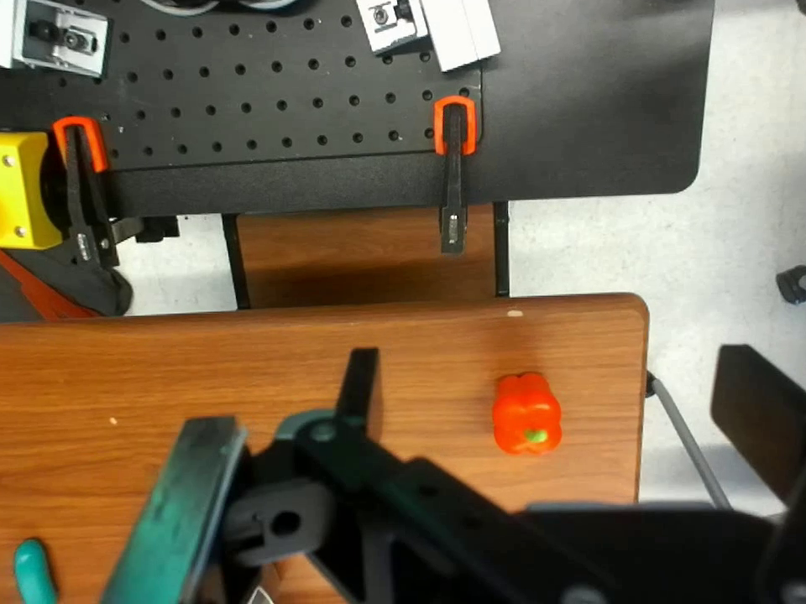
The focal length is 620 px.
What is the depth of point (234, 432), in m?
0.113
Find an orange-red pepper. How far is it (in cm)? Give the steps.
Location: (526, 413)
Endpoints: (527, 372), (527, 454)
Size in pixels = 454 - 372 = 82 px
Real size ~ 5.8 cm
Distance from the camera = focal length * real size / size in pixels = 620 * 5.8 / 82 = 43.9 cm
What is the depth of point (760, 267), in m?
1.332
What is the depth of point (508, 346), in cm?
44.9
